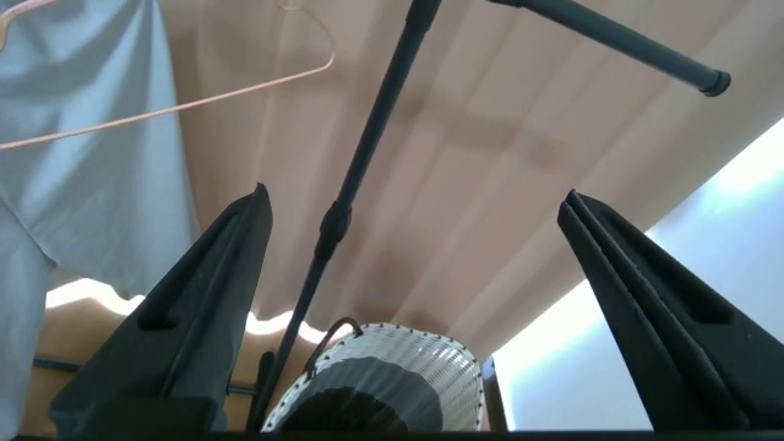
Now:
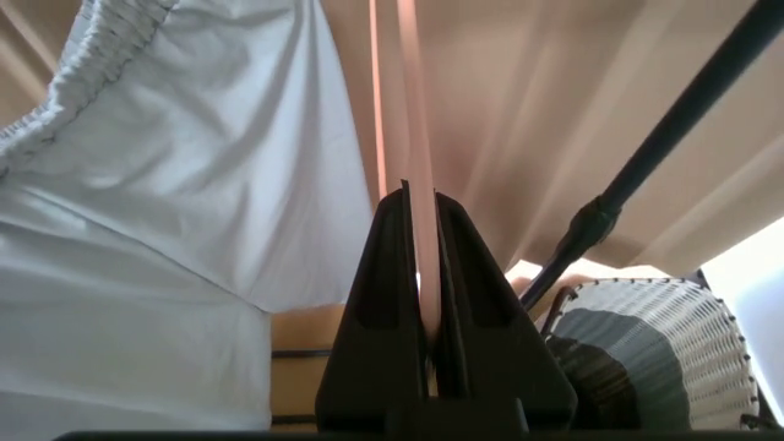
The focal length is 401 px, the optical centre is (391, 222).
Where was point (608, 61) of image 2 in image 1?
[412, 143]
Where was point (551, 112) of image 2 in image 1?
[371, 173]
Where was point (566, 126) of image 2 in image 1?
[383, 190]
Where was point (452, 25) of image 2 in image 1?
[293, 74]
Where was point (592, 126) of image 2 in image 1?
[404, 196]
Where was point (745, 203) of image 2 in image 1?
[522, 299]
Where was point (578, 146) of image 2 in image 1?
[394, 212]
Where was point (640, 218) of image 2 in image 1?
[447, 296]
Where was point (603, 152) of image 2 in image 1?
[414, 223]
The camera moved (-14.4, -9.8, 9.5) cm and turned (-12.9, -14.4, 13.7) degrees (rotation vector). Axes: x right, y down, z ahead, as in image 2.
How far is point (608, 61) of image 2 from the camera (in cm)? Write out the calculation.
Same point in image 1: (412, 143)
Lens distortion: small
With the camera's turn undone = (412, 143) rotated by (12.9, 14.4, -13.7) degrees = (488, 22)
Parallax in x = 488 - 608 = -120 px
Pixels from centre = 488 - 391 = 97 px
Depth = (focal length · move right - pixels from centre · move ahead) / parallax = (401 · (-14.4) - 97 · 9.5) / (-120) = (-5774.4 - 921.5) / (-120) = -6695.9 / (-120) = 55.8 cm
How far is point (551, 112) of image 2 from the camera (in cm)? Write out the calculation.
Same point in image 1: (371, 173)
Lens distortion: small
With the camera's turn undone = (371, 173) rotated by (12.9, 14.4, -13.7) degrees = (451, 70)
Parallax in x = 451 - 551 = -100 px
Pixels from centre = 451 - 391 = 60 px
Depth = (focal length · move right - pixels from centre · move ahead) / parallax = (401 · (-14.4) - 60 · 9.5) / (-100) = (-5774.4 - 570) / (-100) = -6344.4 / (-100) = 63.4 cm
